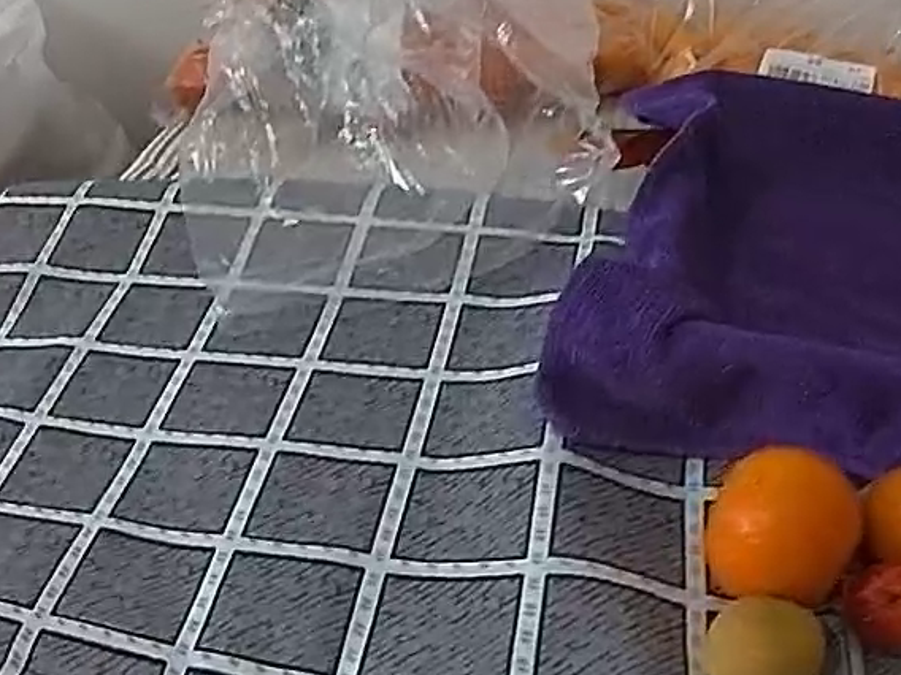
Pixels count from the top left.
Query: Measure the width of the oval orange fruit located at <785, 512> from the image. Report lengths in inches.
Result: Around 1.5 inches, I'd say.
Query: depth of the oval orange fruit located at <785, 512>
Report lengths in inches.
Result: It's 8.9 inches away.
